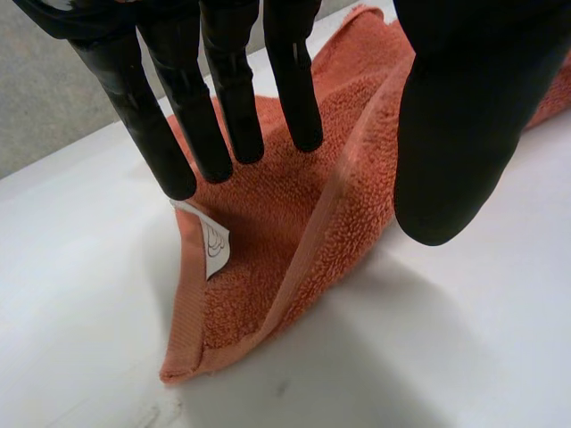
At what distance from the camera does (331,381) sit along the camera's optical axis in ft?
0.616

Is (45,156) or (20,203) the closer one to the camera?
(20,203)

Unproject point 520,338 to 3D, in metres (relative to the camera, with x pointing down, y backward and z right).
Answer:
(0.063, -0.179, 0.121)

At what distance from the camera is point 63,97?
1.792 ft

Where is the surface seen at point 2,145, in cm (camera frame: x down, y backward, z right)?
(-11.0, -53.3, -43.6)

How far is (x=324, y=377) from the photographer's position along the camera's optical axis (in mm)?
190

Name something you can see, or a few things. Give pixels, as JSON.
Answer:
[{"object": "small white label", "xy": [212, 245]}]

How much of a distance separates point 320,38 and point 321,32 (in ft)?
0.132

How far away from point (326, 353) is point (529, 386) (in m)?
0.099

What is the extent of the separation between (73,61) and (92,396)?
0.516 metres

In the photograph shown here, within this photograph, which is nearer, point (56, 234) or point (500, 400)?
point (500, 400)

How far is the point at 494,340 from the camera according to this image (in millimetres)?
182

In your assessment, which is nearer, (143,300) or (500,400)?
(500,400)

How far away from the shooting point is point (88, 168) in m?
0.467

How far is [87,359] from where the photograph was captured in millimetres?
237

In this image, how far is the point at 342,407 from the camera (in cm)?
17.7

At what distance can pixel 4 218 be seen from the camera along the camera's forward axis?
41.9 cm

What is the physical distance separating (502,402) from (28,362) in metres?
0.297
